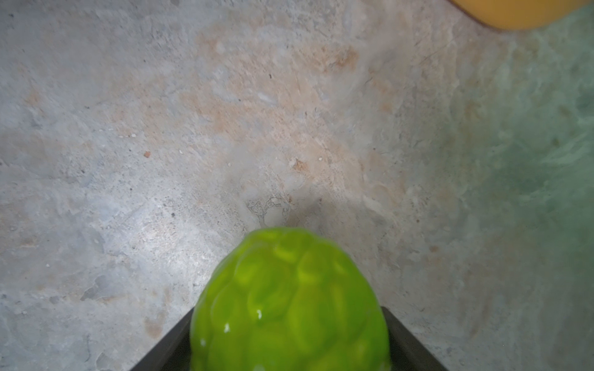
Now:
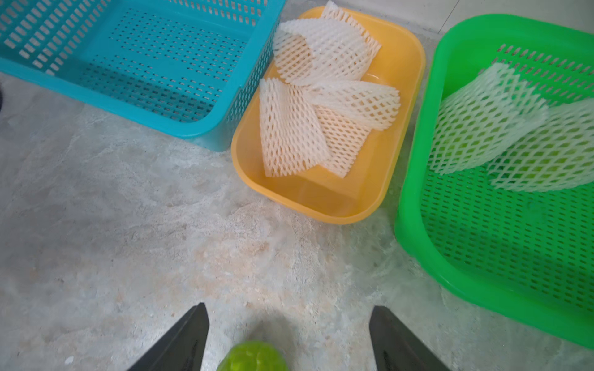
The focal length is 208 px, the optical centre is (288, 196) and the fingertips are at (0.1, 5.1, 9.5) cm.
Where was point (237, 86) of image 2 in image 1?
out of view
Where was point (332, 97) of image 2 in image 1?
out of view
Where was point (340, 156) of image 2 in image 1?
out of view
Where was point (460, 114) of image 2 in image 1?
out of view
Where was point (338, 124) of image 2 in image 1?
out of view
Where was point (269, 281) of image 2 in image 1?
[345, 130]
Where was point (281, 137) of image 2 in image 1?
out of view
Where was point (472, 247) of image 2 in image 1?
out of view
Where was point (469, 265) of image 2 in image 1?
out of view
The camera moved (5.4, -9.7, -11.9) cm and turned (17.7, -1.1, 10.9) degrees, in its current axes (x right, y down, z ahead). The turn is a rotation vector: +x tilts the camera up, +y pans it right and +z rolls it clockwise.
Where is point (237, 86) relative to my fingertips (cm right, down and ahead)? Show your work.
Match in image 1: out of view, so can't triangulate
Estimated depth ≈ 18.6 cm
Right of the camera ≈ -4.5 cm
Down from the camera ≈ -9.2 cm
Offset = (right, down, depth) − fingertips = (-4.5, -9.2, 18.6) − (0.1, 5.1, 9.5) = (-4.6, -14.3, 9.1) cm
Between the fingers? no
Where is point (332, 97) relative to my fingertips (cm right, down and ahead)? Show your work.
Match in image 1: out of view, so can't triangulate
Estimated depth ≈ 22.5 cm
Right of the camera ≈ 4.8 cm
Down from the camera ≈ -10.0 cm
Offset = (right, down, depth) − fingertips = (4.8, -10.0, 22.5) − (0.1, 5.1, 9.5) = (4.7, -15.1, 13.0) cm
Between the fingers? no
